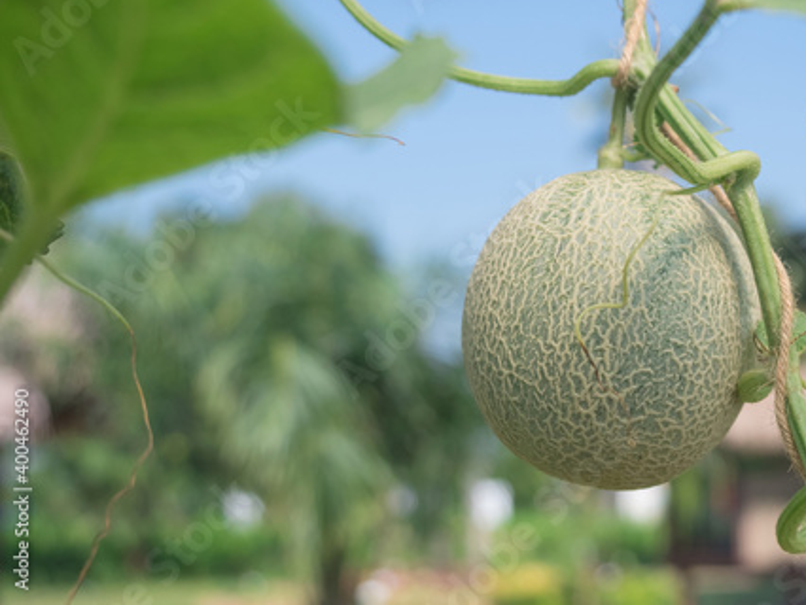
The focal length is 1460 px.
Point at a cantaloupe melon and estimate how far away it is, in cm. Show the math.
Pixel: (627, 345)
Endpoints: (600, 484), (619, 171)
Span in pixels = √((619 − 600)² + (484 − 171)²) = 314 px
Actual span ≈ 14.5 cm
Distance = focal length × actual span / span in pixels = 1460 × 14.5 / 314 = 67.4 cm
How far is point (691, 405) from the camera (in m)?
0.67
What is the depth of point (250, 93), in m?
0.42
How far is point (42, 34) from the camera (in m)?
0.42
